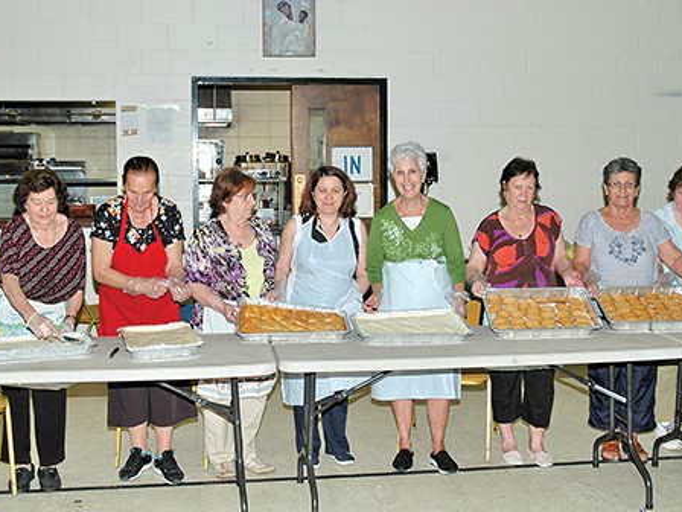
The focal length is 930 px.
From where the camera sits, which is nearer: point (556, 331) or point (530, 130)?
point (556, 331)

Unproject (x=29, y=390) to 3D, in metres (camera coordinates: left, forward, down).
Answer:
(1.33, 3.97, 0.57)

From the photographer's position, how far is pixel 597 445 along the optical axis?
432 centimetres

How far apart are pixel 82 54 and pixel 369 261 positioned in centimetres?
360

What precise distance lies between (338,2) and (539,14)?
61.9 inches

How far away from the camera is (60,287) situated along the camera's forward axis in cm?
388

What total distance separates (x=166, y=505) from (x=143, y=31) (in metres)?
4.07

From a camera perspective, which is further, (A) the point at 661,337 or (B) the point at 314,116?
(B) the point at 314,116

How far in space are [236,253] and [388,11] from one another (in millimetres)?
3605

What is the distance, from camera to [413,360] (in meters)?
3.31

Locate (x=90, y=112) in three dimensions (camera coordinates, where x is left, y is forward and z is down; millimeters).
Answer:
(1886, 7012, -1083)

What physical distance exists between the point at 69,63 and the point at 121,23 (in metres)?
0.48

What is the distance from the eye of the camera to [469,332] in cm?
360

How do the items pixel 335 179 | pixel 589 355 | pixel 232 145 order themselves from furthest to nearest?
pixel 232 145, pixel 335 179, pixel 589 355

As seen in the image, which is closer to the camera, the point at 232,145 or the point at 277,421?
the point at 277,421

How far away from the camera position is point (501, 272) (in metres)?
4.26

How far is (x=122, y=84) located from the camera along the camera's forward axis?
6.89m

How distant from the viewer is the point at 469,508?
387 centimetres

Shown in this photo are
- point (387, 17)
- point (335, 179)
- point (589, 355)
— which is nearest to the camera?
point (589, 355)

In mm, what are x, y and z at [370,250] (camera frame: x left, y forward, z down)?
(-135, 4246, -24)

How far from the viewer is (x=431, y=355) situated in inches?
133

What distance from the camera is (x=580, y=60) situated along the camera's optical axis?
7.29 meters

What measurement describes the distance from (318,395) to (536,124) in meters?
3.80
